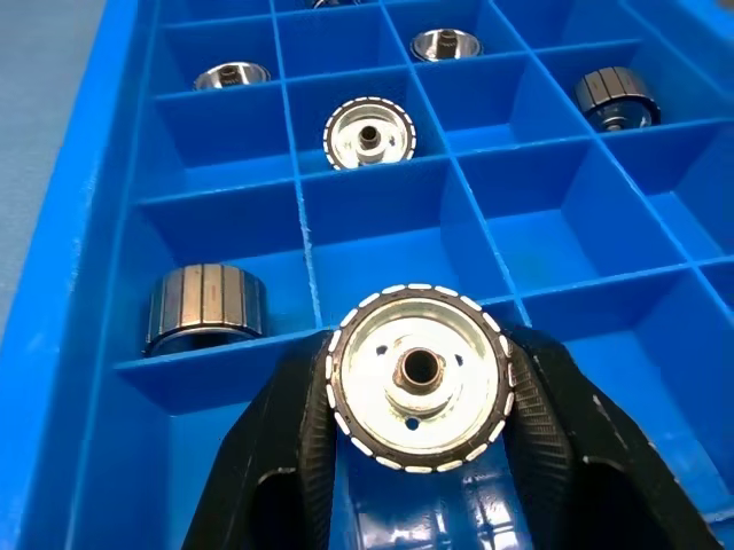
- the surface at (418, 457) depth: 8.5 cm
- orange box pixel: Not in frame
- foreground pick, the surface at (84, 97) vs the surface at (34, 427): The surface at (34, 427)
